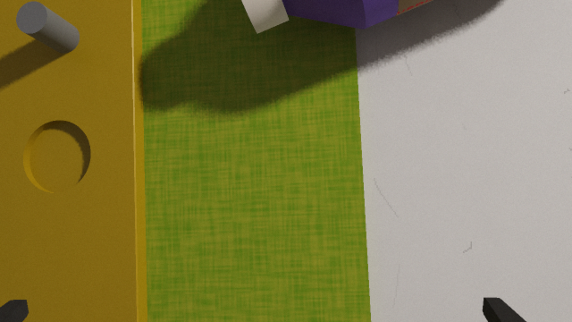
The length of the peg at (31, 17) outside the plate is 0.02 metres.
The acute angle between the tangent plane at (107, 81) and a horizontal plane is 0°.
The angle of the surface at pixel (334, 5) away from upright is 17°.
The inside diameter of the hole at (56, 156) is 0.03 metres.
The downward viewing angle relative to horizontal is 79°.
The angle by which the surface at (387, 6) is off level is 81°.
